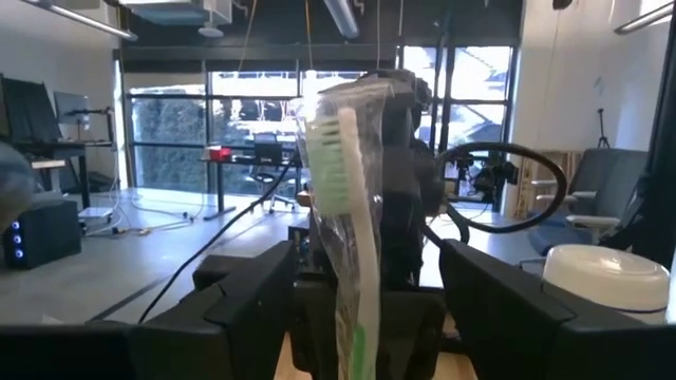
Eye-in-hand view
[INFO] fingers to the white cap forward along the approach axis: 19 cm
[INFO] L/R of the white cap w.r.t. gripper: right
